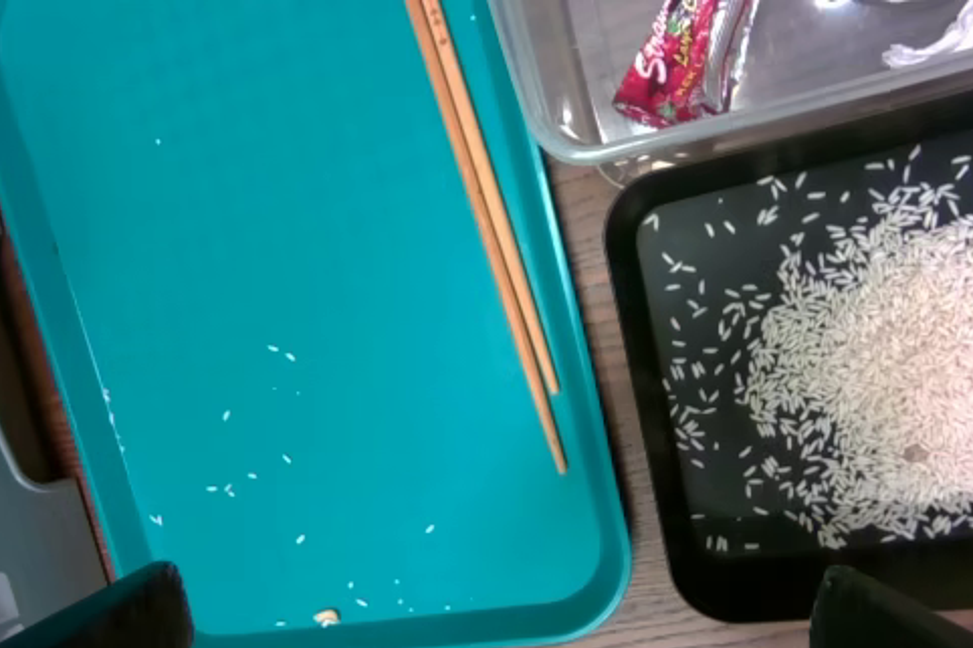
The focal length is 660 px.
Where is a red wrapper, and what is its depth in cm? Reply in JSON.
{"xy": [679, 79], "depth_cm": 26.1}
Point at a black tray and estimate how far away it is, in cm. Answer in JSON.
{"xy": [967, 572], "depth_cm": 26.7}
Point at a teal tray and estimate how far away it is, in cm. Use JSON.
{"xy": [212, 138], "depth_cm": 33.9}
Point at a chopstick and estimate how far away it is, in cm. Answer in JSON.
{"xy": [433, 41], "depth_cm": 29.7}
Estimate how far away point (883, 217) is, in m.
0.261
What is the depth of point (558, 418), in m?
0.310
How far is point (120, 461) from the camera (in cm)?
38.8
